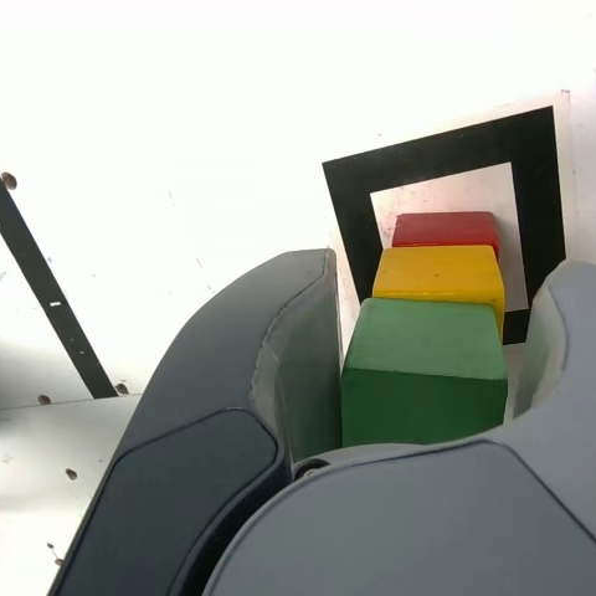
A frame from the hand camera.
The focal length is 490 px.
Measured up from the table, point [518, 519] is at 0.179 m.
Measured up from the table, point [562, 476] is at 0.173 m.
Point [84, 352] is 0.000 m above the table.
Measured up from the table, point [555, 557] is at 0.183 m.
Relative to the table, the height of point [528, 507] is 0.177 m.
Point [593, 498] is 0.176 m above the table.
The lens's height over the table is 0.219 m.
